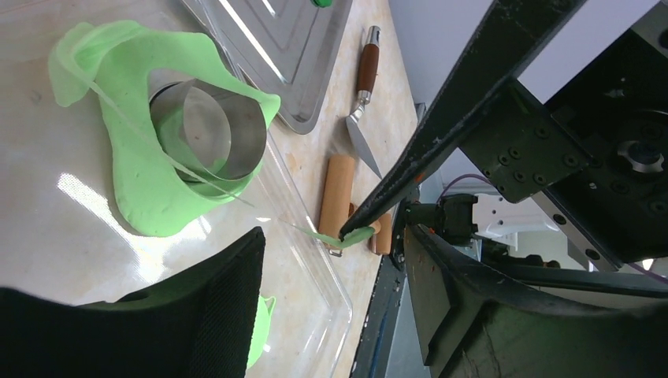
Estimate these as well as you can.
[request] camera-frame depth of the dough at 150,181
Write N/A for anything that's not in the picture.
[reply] About 191 mm from the camera.
